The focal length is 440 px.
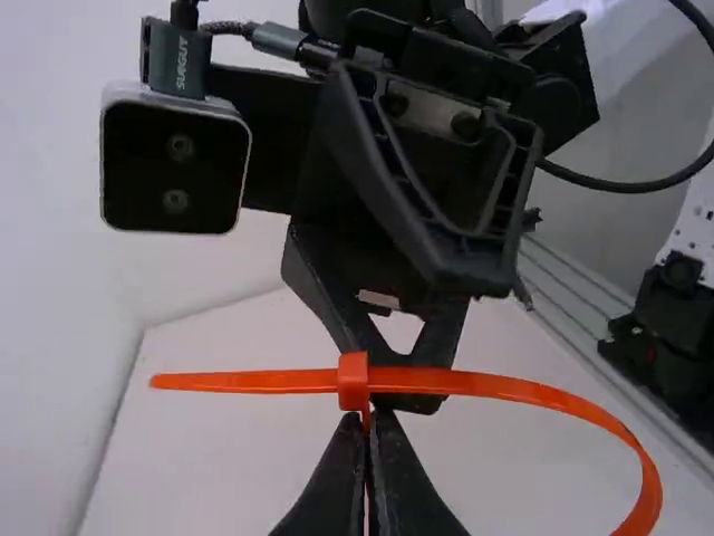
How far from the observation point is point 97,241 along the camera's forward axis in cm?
79.7

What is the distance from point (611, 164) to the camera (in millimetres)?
1012

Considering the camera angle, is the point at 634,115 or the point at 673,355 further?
the point at 634,115

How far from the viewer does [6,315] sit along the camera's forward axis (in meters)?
0.548

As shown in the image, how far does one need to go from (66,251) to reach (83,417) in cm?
28.0

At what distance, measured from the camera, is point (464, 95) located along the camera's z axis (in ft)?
0.476

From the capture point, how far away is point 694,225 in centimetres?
37.2

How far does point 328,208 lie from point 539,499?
17.29 inches

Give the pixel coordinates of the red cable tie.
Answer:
[355,381]

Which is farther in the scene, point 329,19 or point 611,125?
point 611,125

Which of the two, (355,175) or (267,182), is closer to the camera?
(355,175)

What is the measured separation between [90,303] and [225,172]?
0.760m

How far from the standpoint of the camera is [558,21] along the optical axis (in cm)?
22.8

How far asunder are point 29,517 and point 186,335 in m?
0.401

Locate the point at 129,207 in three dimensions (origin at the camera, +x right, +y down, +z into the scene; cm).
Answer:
(-7.2, -2.0, 13.1)

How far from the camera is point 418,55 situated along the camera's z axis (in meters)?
0.138

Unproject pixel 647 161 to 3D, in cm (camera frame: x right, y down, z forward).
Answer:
(66.6, -26.3, 102.3)

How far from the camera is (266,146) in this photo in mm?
157
